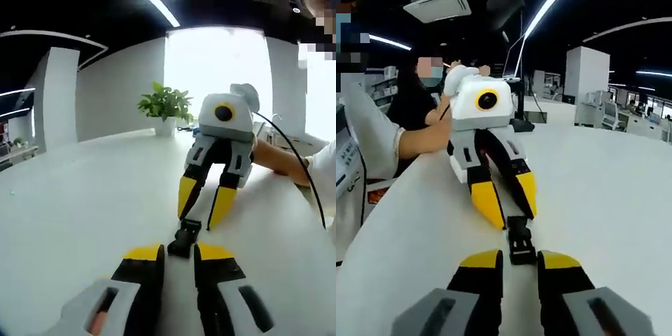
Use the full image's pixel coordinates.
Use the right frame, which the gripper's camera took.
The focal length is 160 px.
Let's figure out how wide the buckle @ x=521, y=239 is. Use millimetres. 20 mm.
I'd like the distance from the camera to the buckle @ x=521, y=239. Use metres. 0.137 m.
